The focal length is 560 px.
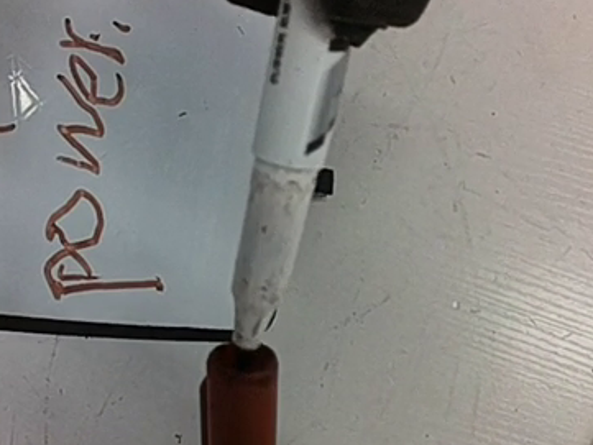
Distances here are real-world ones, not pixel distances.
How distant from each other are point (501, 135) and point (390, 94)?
6.6 centimetres

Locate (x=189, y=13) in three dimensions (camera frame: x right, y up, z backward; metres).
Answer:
(-0.050, 0.101, -0.254)

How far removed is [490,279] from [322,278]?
0.087 meters

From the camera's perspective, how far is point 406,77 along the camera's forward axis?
307 millimetres

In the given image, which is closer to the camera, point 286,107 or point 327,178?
point 286,107

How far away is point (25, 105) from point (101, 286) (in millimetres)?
76

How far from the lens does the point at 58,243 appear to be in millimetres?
197

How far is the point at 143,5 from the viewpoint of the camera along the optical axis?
23.5 cm

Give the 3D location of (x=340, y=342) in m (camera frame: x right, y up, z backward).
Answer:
(0.023, -0.061, -0.283)

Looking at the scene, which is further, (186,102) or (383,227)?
(383,227)

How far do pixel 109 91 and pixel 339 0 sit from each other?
18.3cm

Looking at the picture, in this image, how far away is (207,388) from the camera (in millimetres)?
81

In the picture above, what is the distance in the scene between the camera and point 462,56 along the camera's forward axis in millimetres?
302

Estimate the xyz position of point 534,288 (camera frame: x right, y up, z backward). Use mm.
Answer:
(122, -33, -269)

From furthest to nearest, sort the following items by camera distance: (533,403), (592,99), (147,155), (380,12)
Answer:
1. (592,99)
2. (533,403)
3. (147,155)
4. (380,12)

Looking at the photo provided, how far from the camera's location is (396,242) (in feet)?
0.947

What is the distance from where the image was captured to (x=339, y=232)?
296 millimetres

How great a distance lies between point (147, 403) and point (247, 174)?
0.142 m

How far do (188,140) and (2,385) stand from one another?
0.702ft

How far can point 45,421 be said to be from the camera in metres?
0.307

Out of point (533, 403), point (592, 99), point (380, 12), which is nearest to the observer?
point (380, 12)

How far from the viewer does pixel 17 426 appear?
1.017ft

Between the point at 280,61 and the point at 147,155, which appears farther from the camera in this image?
the point at 147,155
